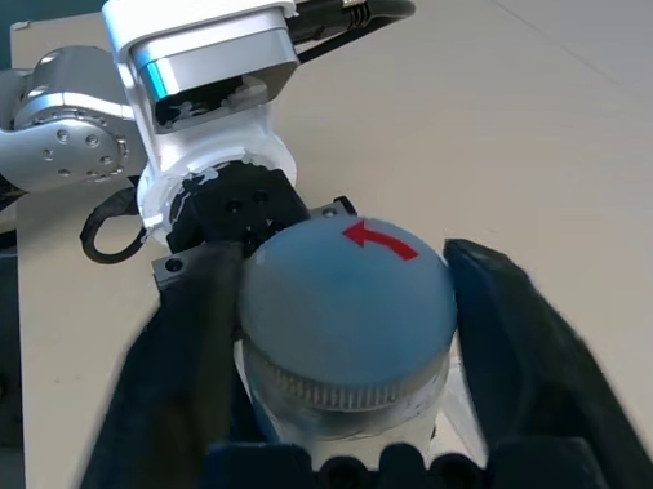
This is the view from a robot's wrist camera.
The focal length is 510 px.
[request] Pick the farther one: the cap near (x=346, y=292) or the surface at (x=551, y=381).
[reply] It's the cap near (x=346, y=292).
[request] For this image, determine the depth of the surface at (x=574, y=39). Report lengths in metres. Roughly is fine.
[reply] 0.61 metres from the camera.
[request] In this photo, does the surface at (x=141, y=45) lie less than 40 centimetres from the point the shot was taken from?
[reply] Yes
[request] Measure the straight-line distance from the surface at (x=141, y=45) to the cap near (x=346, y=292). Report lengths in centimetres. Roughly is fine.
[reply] They're about 10 centimetres apart.
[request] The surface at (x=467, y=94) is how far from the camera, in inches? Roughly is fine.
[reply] Maybe 20 inches.
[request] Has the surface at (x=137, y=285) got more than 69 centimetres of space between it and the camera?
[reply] No
